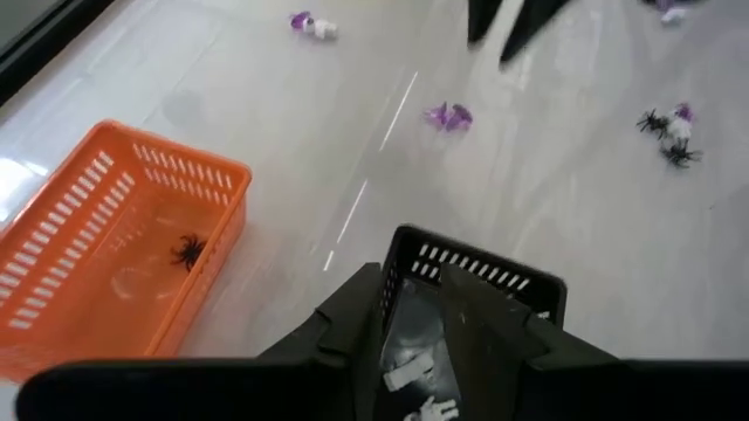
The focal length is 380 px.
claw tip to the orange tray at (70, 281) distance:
10.2 inches
